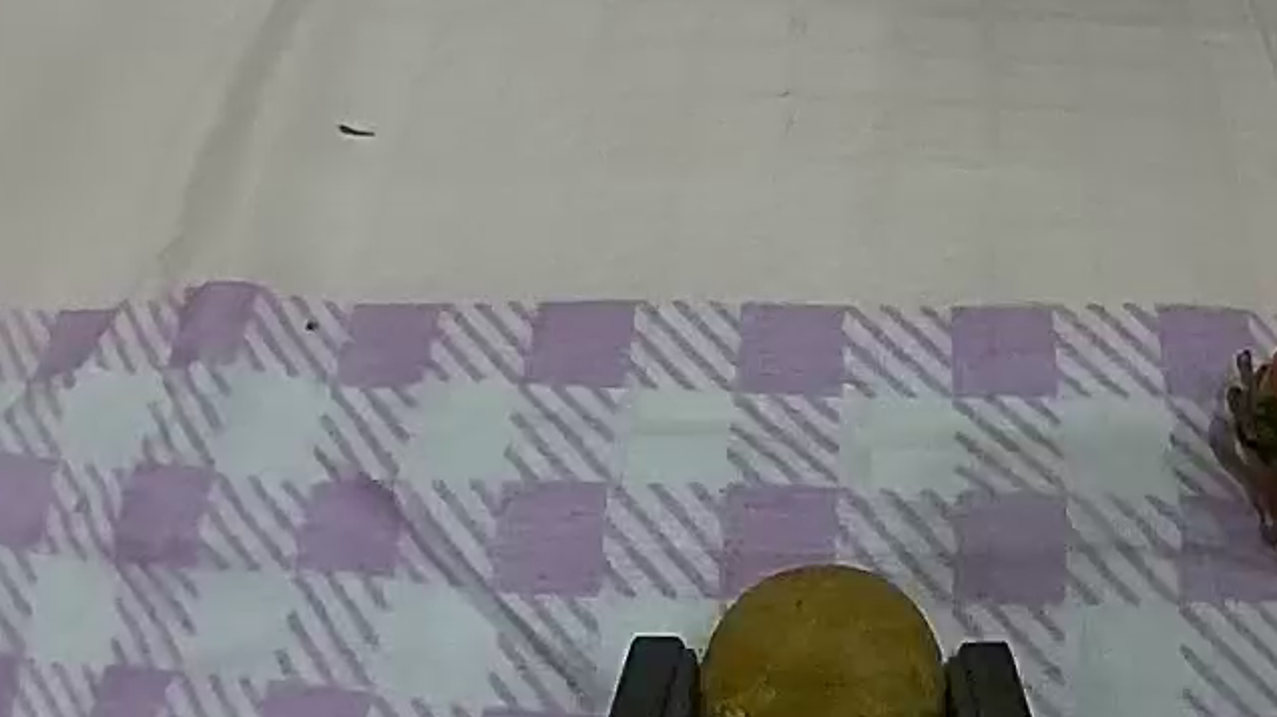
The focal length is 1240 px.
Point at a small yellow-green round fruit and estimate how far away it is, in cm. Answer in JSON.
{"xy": [818, 699], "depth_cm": 11.0}
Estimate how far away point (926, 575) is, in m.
0.135
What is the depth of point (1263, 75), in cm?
17.2
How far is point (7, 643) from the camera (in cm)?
13.0
